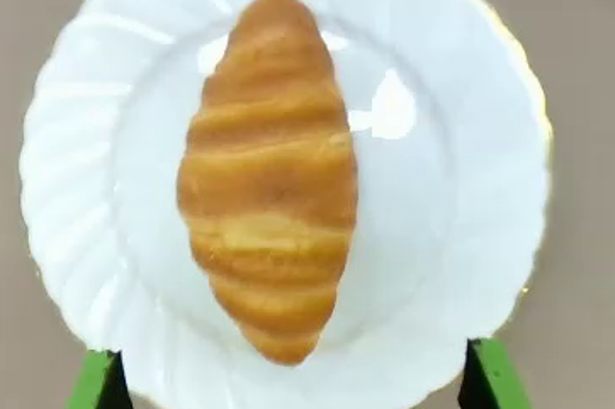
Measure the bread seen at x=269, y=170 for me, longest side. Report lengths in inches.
About 4.9 in.

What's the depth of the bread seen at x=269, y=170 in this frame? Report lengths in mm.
About 214 mm.

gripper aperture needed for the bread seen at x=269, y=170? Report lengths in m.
About 0.064 m.

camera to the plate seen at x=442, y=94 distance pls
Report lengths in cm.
About 23.8 cm.

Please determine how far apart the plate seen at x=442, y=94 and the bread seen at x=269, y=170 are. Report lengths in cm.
About 8.1 cm.

